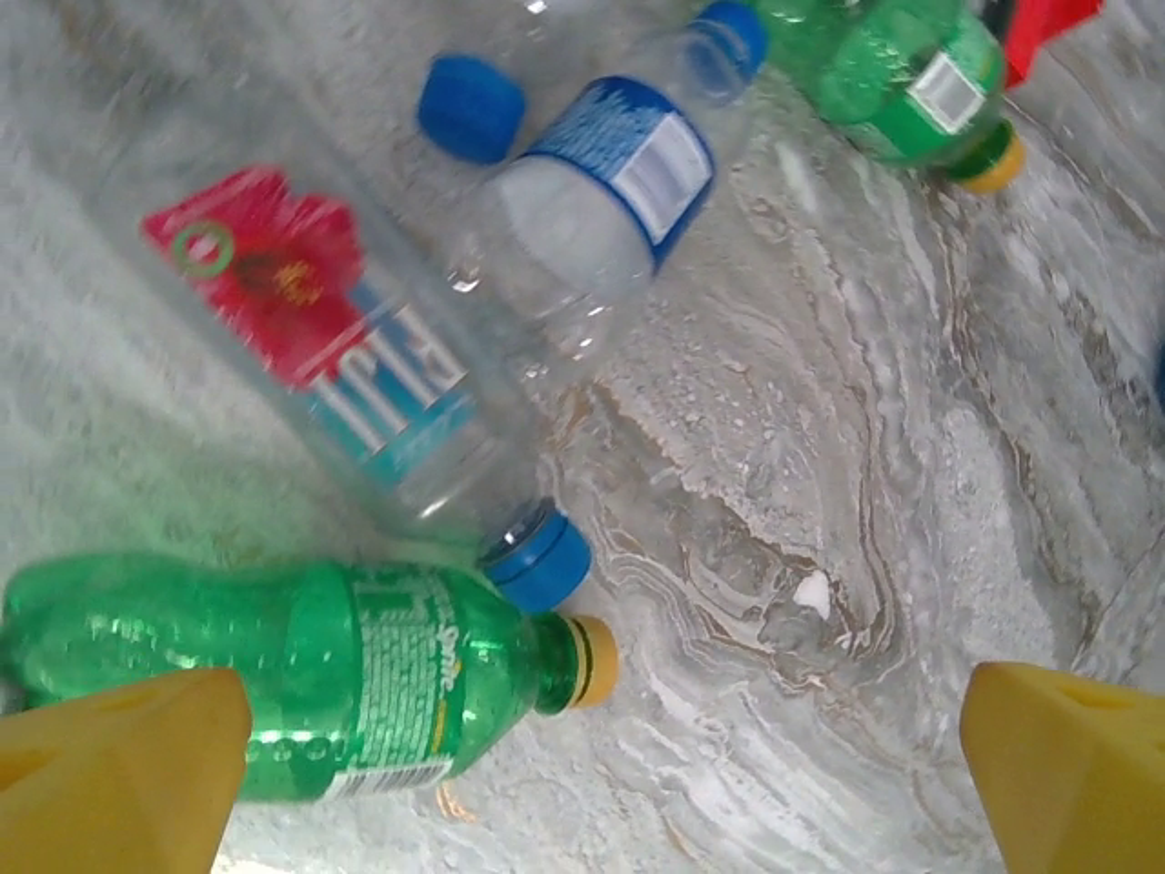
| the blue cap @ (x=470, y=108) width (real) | 3 centimeters |
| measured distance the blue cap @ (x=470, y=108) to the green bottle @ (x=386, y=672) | 16 centimeters |
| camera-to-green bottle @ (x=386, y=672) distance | 17 centimeters |
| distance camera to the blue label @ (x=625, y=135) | 21 centimeters |
